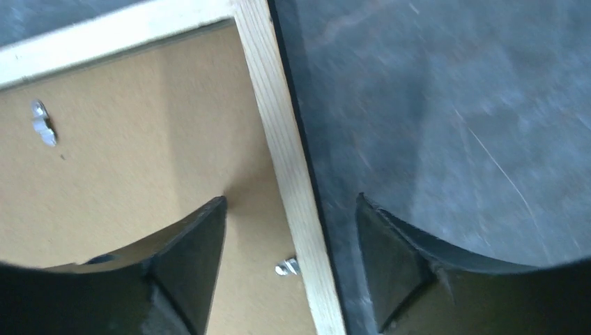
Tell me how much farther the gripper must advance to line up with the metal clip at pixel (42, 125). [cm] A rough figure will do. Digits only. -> 4
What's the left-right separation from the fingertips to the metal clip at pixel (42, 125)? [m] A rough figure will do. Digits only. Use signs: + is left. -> 0.13
